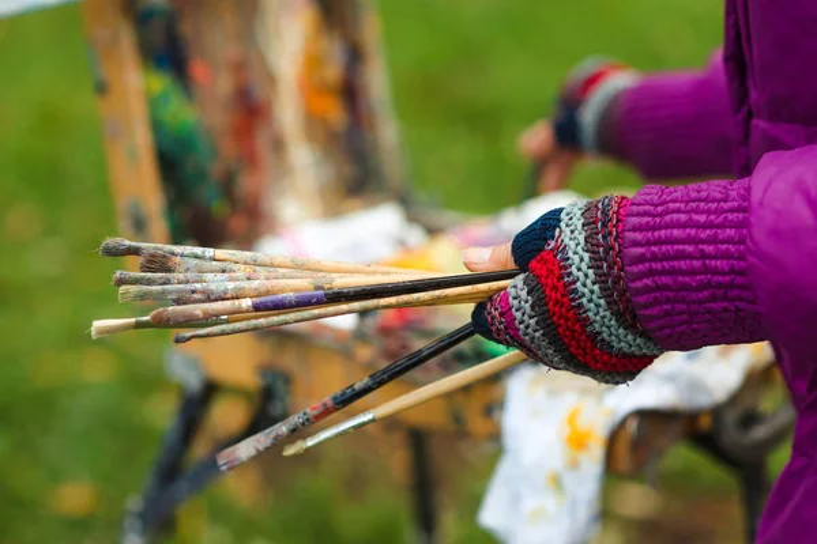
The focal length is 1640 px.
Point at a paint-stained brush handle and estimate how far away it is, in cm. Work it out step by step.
Pixel: (322, 310)
Opposite edges: (155, 321), (509, 283)
Size in the image = sqrt((509 - 155)^2 + (321 - 283)^2) = 356 px
True size: about 20.1 cm
Depth = focal length * true size / size in the image = 1640 * 20.1 / 356 = 92.6 cm
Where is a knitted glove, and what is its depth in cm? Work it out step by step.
Pixel: (571, 295)
Opposite edges: (558, 208), (583, 374)
Size in the image = sqrt((583 - 558)^2 + (374 - 208)^2) = 168 px
True size: about 9.2 cm
Depth = focal length * true size / size in the image = 1640 * 9.2 / 168 = 89.8 cm
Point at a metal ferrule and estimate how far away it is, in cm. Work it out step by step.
Pixel: (341, 429)
Opposite edges: (305, 444), (373, 415)
Size in the image = sqrt((373 - 305)^2 + (444 - 415)^2) = 74 px
True size: about 4.3 cm
Depth = focal length * true size / size in the image = 1640 * 4.3 / 74 = 95.3 cm
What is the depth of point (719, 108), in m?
1.28
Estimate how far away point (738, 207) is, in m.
0.87
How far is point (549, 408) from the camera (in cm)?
118.0
